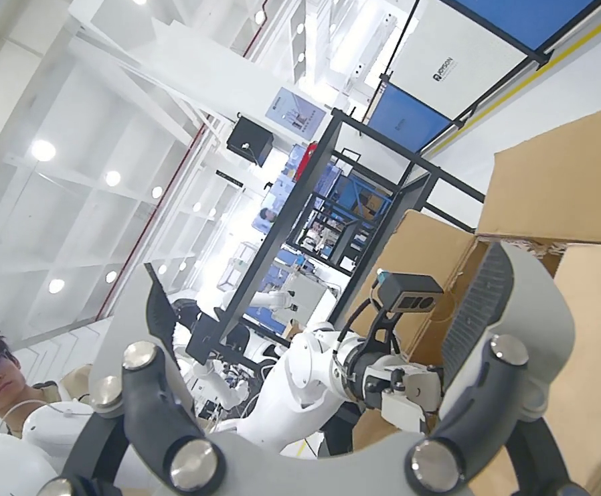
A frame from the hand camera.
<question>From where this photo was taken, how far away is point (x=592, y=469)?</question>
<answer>Close to 6.6 inches.</answer>
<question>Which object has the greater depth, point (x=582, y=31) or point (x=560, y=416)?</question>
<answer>It's point (x=582, y=31).</answer>
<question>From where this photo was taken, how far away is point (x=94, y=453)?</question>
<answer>Maybe 2.9 inches.</answer>
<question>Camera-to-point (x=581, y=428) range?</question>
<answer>About 7.3 inches from the camera.</answer>
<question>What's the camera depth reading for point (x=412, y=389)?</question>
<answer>Maybe 12.0 inches.</answer>
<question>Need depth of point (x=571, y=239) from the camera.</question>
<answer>10.4 inches, roughly.</answer>
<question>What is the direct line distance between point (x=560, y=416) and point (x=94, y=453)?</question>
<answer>Best guess: 10.5 inches.</answer>
